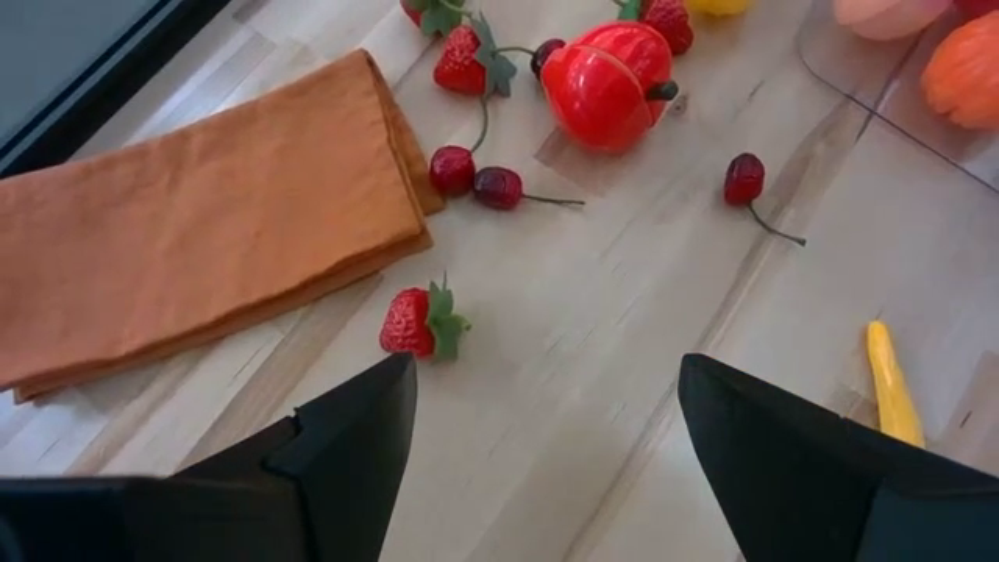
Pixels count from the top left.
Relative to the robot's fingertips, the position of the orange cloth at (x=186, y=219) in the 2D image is higher.
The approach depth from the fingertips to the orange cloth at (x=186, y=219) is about 16.3 cm.
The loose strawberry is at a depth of 21.6 cm.
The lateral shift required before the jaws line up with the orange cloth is 17.8 cm left.
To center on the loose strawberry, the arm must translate left.
